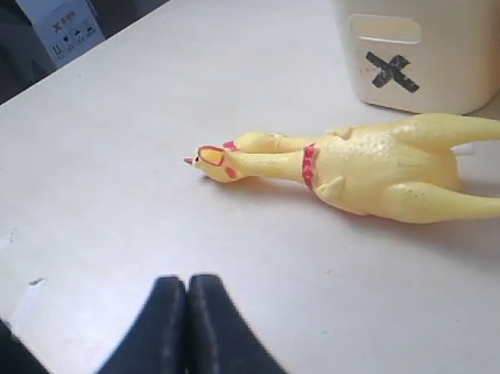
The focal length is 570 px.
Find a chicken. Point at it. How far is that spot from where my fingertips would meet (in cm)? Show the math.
Where the fingertips would meet: at (184, 315), depth ≈ 12.0 cm
Chicken: at (394, 169), depth ≈ 47.2 cm
Forward = object depth - fingertip depth = 47.2 - 12.0 = 35.2 cm
Right of the fingertips ≈ 17.0 cm
Down from the fingertips ≈ -2.6 cm
Total distance = √(forward² + right² + down²) = √(35.2² + 17.0² + (-2.6)²) = 39.2 cm
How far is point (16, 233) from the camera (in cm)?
69.0
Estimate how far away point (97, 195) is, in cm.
70.1
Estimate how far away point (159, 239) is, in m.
0.596
